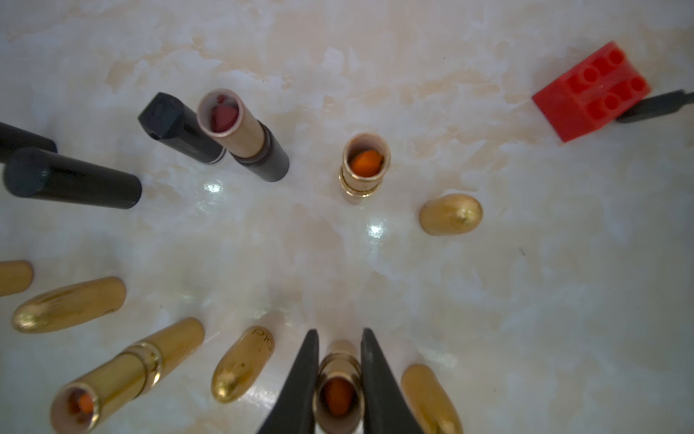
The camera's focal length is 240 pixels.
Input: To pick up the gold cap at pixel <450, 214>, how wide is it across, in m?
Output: approximately 0.017 meters
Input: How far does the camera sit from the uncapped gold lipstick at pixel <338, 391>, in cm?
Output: approximately 7.3 centimeters
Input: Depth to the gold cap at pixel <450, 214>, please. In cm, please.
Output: approximately 10.6 centimeters
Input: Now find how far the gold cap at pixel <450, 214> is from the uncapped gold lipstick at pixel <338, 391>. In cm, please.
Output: approximately 7.7 centimeters
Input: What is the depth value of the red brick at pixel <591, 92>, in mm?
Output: approximately 126 millimeters
